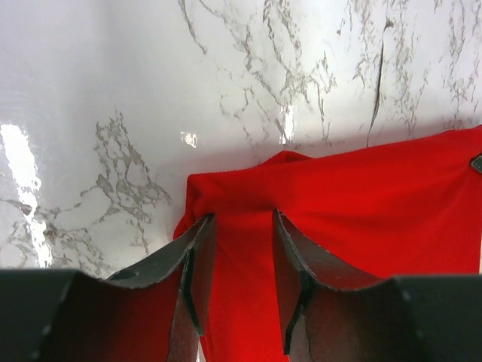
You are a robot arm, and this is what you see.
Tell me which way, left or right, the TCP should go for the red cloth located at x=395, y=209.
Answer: right
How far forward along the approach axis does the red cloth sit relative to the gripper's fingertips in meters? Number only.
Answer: 0.032
